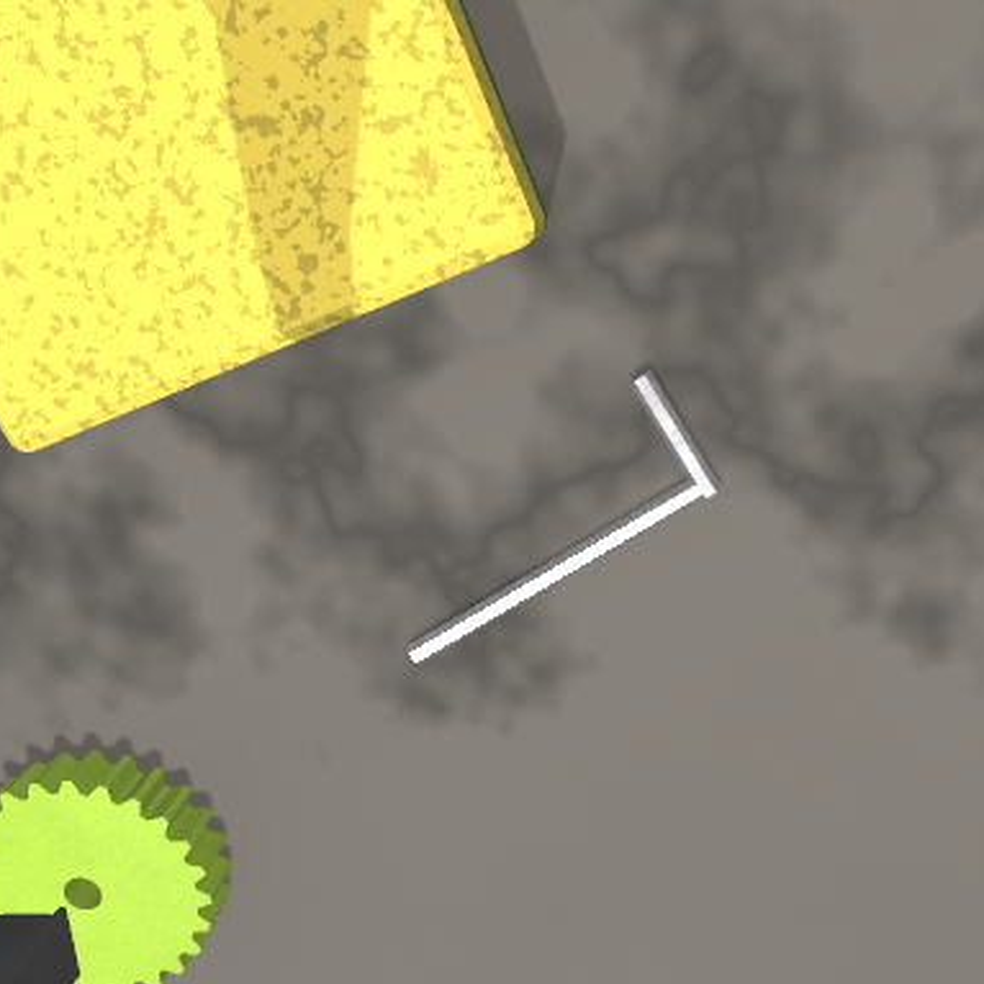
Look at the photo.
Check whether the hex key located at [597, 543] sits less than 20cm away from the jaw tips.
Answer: yes
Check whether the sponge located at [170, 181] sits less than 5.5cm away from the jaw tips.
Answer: no
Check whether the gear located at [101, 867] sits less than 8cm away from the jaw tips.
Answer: no
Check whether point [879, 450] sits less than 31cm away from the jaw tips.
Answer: yes
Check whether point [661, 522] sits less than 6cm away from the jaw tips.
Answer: no
